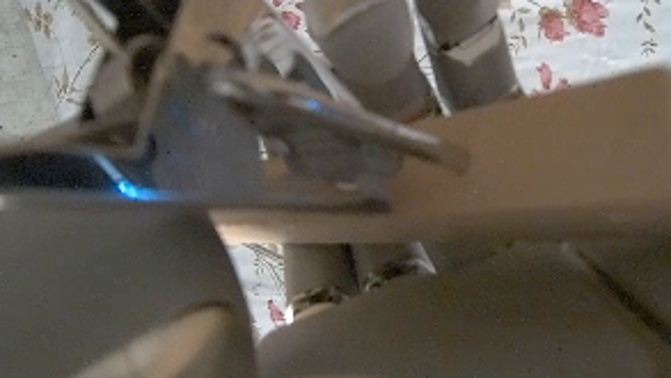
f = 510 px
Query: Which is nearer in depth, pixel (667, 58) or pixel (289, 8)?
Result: pixel (667, 58)
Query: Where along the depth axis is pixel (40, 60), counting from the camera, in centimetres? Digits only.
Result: 84.2
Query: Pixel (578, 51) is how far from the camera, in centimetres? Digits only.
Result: 49.1
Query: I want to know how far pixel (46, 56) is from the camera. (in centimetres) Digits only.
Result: 83.3
